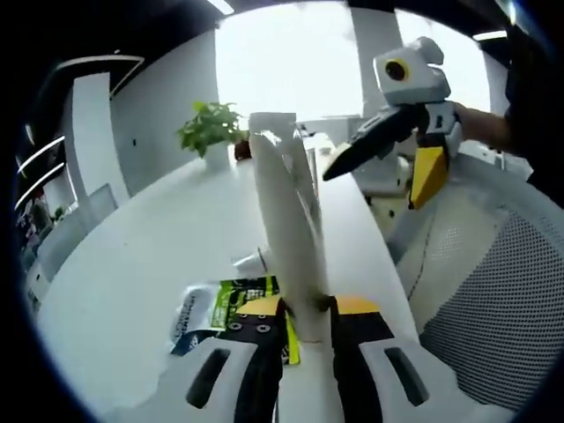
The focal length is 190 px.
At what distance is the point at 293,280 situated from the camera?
0.092m

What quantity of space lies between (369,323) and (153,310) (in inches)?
11.06

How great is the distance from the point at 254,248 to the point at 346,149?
20.6cm

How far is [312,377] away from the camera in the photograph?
0.122 m

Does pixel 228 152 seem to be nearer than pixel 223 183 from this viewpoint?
No

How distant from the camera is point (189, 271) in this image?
0.251 m

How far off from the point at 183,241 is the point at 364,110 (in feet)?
7.134

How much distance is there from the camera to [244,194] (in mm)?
496

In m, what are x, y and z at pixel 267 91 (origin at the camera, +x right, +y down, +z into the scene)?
(-0.392, -1.443, 1.762)

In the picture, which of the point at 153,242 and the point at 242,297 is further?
the point at 153,242

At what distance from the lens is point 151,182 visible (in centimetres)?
216.2

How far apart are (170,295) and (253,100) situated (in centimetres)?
220.6

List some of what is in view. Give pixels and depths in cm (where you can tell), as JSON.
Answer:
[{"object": "tall white squeeze tube", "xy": [286, 219], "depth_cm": 7.9}, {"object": "green-and-black packet", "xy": [247, 295], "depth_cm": 20.7}, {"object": "white tabletop", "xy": [150, 256], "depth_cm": 28.9}, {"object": "white mesh chair", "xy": [493, 291]}, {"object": "small white tube", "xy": [252, 263], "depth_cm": 22.9}, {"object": "flat blue-and-white sachet", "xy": [188, 318], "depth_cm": 17.5}]

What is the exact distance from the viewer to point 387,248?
25.9 cm

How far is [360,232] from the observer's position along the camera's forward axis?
298 mm

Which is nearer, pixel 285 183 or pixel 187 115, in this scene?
pixel 285 183

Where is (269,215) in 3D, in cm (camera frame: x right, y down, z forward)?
(-1.4, -0.1, 8.1)

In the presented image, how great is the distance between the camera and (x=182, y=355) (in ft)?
0.430
